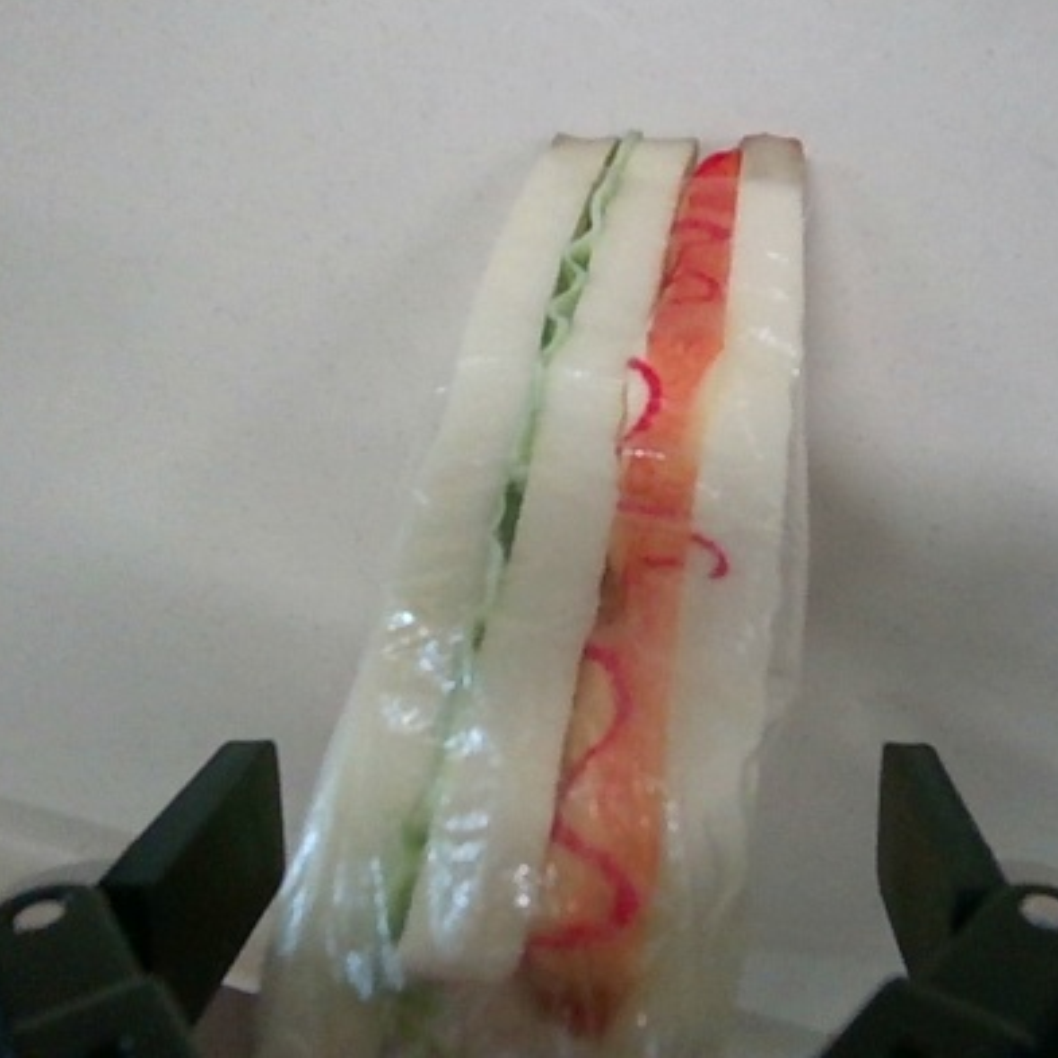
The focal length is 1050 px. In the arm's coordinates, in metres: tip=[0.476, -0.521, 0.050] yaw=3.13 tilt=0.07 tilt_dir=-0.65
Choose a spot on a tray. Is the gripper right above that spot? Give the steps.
Tray: pixel (189, 68)
Where the gripper would land: (589, 760)
Gap right in the image ≈ -0.077 m
Gap up in the image ≈ 0.115 m
Image right, in the arm's axes = (cos(yaw), sin(yaw)) = (cos(3.13), sin(3.13)) = (-1.000, 0.012)
Image up, in the arm's axes = (-sin(yaw), cos(yaw)) = (-0.012, -1.000)
Move = gap right × image right + gap up × image up = -0.077 × (-1.000, 0.012) + 0.115 × (-0.012, -1.000) = (0.076, -0.116) m
Goal = tip + move = (0.476, -0.521) + (0.076, -0.116) = (0.552, -0.637) m
Distance to move = √(0.076² + (-0.116)²) = 0.139 m
Lined up (within 0.02 m)? 0.139 ≥ 0.02, so no
